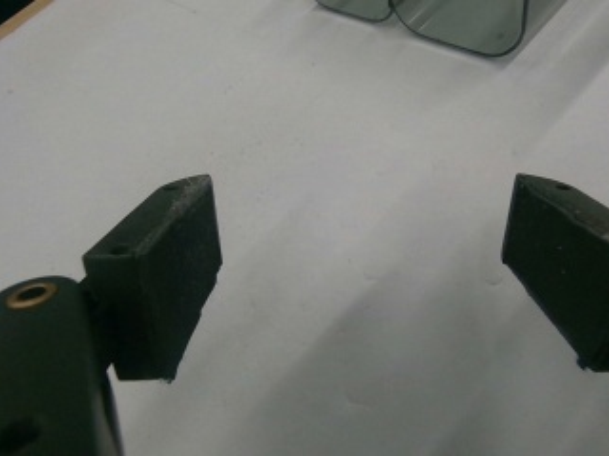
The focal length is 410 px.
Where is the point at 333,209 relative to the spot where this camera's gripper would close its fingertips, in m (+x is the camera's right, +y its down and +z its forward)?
(-0.004, -0.002, 0.041)

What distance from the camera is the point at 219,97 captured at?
204 millimetres

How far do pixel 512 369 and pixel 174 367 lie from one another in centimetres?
8.2

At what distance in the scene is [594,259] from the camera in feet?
0.24

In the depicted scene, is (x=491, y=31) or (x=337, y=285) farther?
(x=491, y=31)

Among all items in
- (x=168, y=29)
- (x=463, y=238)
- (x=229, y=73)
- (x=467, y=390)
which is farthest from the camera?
(x=168, y=29)

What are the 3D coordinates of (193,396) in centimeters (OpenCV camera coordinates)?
(-3.4, 5.2, 13.1)

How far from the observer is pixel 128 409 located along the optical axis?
0.14m

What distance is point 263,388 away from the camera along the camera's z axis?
0.12 meters

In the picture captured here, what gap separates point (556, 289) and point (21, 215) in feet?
0.74

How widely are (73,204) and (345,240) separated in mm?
136

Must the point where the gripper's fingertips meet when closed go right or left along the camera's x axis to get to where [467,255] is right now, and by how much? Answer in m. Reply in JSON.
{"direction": "right", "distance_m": 0.035}

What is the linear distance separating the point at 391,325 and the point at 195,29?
0.21 metres

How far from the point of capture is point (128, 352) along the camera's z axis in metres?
0.08

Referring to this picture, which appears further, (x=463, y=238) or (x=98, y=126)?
(x=98, y=126)

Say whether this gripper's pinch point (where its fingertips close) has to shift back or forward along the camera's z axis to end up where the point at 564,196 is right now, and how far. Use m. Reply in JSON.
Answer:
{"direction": "back", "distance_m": 0.021}

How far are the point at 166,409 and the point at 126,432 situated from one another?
0.01 m

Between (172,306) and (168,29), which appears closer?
(172,306)

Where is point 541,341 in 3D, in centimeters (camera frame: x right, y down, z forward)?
(6.2, 3.0, 10.3)

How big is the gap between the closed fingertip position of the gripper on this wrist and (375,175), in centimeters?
4.6

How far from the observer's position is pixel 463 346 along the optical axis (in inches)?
4.31

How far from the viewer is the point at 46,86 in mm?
269

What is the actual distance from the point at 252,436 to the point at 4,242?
15.8cm

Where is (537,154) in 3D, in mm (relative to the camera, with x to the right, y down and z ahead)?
(77, -24, 130)

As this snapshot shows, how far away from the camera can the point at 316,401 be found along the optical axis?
0.12 m

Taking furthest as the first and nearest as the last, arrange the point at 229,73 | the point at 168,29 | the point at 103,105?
the point at 168,29
the point at 103,105
the point at 229,73

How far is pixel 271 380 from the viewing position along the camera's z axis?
0.12 meters
